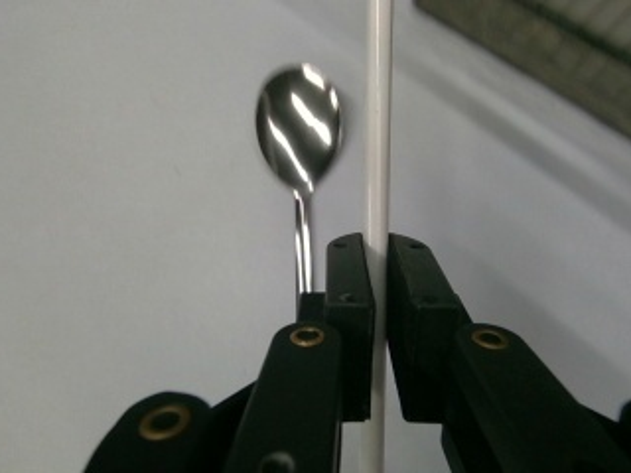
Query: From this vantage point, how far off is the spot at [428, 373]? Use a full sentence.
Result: The picture puts the spot at [428, 373] at a depth of 2.8 inches.
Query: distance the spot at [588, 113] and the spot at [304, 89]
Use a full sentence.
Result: The actual distance between the spot at [588, 113] and the spot at [304, 89] is close to 4.5 inches.
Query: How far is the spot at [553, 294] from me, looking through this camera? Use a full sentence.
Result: The camera is separated from the spot at [553, 294] by 5.7 inches.
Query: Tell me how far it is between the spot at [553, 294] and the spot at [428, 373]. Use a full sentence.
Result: The segment joining the spot at [553, 294] and the spot at [428, 373] has a length of 3.8 inches.
